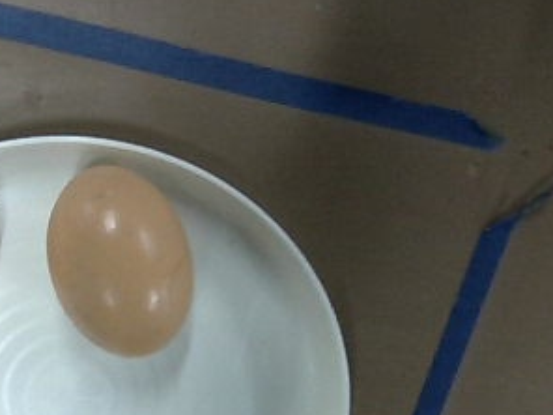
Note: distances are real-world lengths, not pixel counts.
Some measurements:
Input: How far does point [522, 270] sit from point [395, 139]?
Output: About 6.4 cm.
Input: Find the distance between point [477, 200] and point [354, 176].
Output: About 4.2 cm.
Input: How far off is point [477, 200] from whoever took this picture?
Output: About 29.6 cm.
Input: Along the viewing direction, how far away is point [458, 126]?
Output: About 28.9 cm.
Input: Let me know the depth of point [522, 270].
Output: About 30.4 cm.
